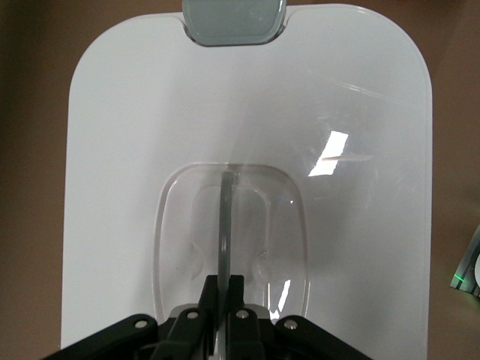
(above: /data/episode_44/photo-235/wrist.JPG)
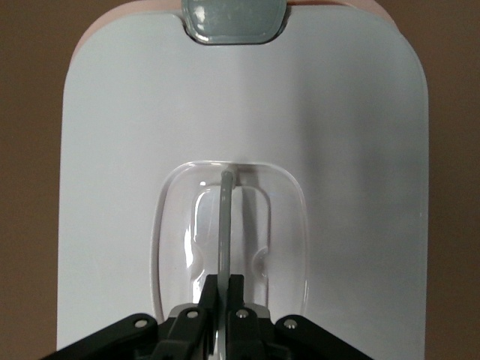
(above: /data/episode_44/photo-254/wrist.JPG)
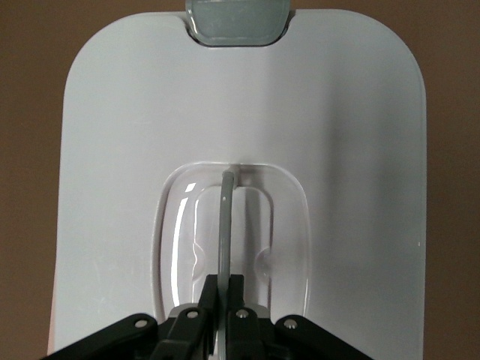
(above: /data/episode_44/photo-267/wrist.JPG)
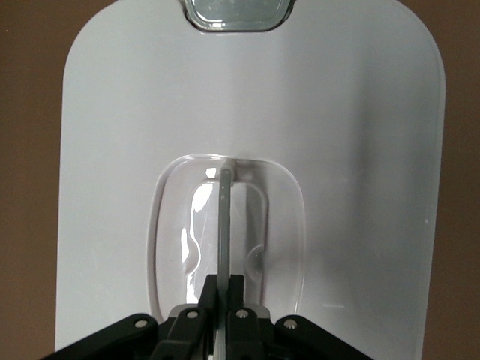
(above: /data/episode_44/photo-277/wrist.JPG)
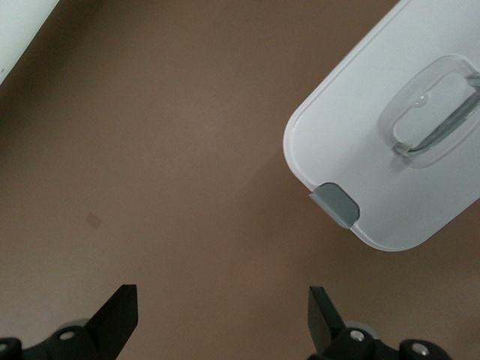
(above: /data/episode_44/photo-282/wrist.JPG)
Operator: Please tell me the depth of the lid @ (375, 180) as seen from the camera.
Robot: 35.0 centimeters
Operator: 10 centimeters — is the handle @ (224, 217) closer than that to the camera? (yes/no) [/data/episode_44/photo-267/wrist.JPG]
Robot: No
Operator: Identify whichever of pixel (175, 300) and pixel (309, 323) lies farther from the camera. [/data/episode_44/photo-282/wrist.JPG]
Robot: Pixel (175, 300)
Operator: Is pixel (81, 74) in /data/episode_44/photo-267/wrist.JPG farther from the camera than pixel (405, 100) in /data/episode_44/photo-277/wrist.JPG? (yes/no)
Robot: Yes
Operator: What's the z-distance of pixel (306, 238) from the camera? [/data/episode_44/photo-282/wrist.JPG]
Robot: 51.5 centimeters
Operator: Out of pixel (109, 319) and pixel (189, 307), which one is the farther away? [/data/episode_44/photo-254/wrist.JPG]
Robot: Pixel (109, 319)
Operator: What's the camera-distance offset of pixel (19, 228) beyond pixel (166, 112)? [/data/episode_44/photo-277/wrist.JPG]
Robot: 20.1 centimeters
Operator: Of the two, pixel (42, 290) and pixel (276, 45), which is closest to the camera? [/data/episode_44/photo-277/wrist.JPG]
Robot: Pixel (276, 45)
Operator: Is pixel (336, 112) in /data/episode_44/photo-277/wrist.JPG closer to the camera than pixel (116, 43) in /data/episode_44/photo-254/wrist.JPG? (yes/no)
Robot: Yes
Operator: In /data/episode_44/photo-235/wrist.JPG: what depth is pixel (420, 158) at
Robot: 16.6 centimeters
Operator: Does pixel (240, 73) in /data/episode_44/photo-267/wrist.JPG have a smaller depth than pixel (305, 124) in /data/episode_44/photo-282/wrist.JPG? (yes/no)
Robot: Yes
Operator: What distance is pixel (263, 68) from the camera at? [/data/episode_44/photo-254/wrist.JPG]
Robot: 17.5 centimeters
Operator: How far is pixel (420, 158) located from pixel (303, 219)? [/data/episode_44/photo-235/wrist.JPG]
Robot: 7.6 centimeters
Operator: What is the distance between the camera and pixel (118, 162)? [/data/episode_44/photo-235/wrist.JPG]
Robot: 18.4 centimeters
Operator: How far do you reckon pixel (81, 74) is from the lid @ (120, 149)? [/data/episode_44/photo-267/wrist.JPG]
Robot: 5.6 centimeters
